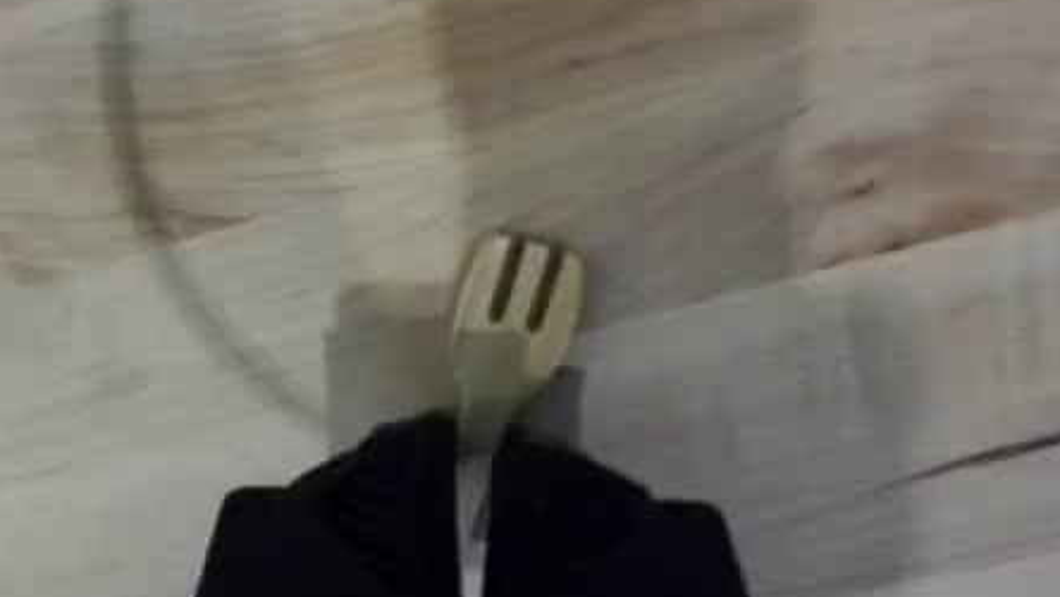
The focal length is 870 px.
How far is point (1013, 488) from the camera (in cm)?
21.3
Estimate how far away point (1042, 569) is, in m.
0.224
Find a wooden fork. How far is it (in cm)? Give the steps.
Position in the image: (512, 311)
Opposite edges: (449, 333), (565, 354)
Apparent span = √((565 - 449)² + (354 - 333)²) = 118 px
Actual span ≈ 2.7 cm
Distance from the camera = focal length × actual span / apparent span = 870 × 2.7 / 118 = 19.9 cm
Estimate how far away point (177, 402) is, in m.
0.205
